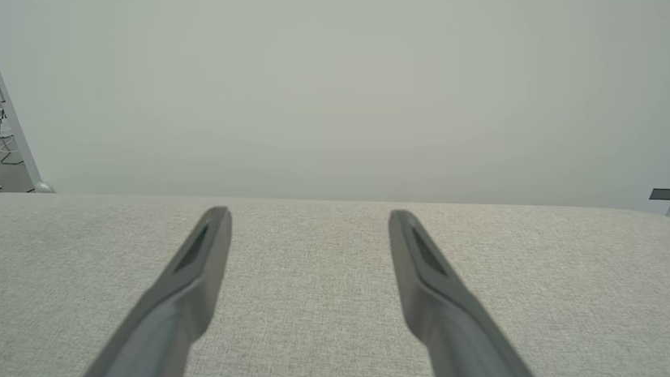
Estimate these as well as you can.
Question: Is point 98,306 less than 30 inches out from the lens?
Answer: yep

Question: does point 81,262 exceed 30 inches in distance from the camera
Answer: nope

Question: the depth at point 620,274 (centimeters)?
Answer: 36.7 centimeters

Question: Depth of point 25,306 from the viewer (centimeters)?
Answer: 30.5 centimeters

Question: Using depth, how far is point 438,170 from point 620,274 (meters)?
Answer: 0.338 meters

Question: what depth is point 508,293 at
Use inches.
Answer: 13.2 inches

